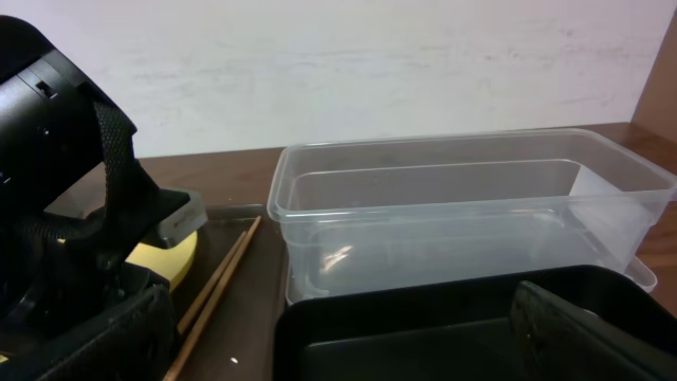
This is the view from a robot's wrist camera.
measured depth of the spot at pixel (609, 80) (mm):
564
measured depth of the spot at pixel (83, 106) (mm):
147
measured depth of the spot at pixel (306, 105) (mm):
570
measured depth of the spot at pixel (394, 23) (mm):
510
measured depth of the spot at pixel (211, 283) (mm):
327
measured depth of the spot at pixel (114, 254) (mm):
185
